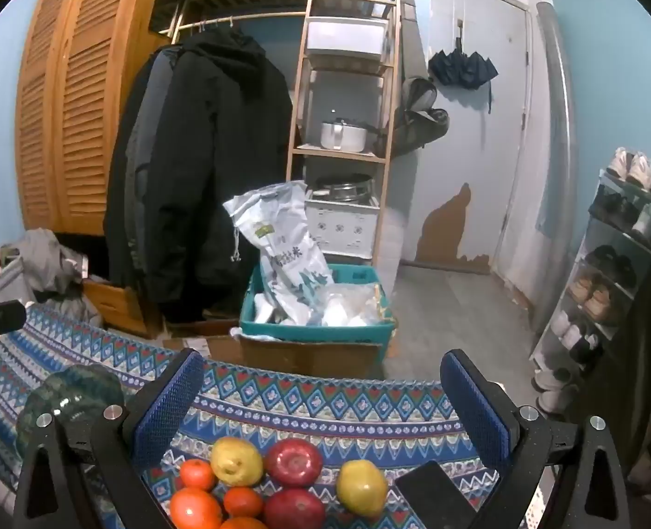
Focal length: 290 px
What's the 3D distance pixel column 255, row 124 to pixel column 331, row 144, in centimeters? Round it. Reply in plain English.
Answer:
The straight-line distance between pixel column 255, row 124 and pixel column 331, row 144 is 24 centimeters.
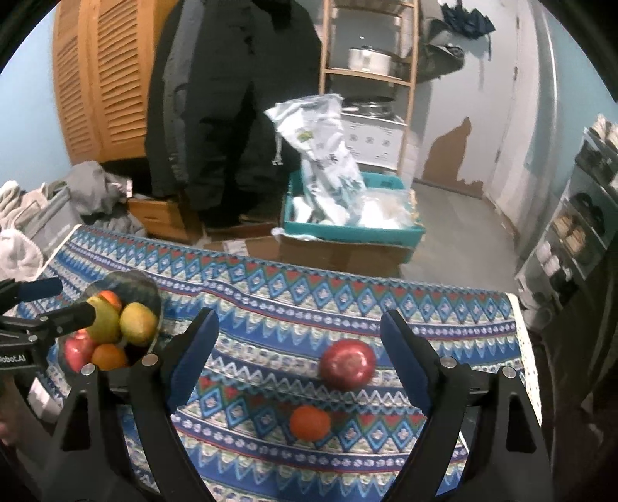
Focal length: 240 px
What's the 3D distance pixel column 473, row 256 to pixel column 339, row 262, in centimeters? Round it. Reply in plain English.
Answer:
The straight-line distance between pixel column 473, row 256 and pixel column 339, row 262 is 90 centimeters.
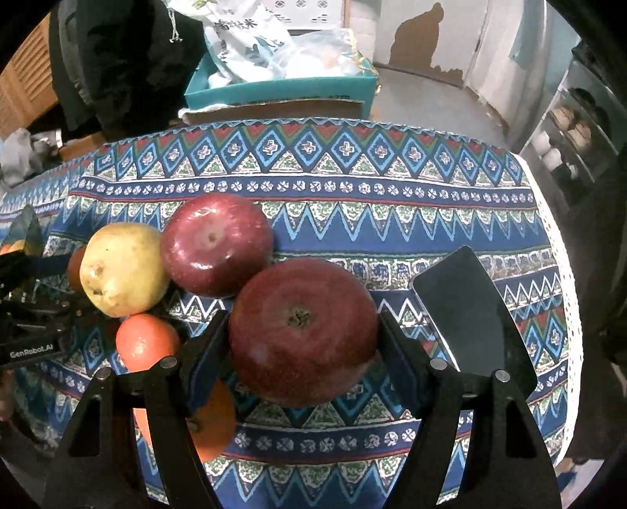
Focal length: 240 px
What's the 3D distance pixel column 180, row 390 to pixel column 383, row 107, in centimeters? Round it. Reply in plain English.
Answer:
The straight-line distance between pixel column 180, row 390 and pixel column 383, row 107 is 120 centimeters.
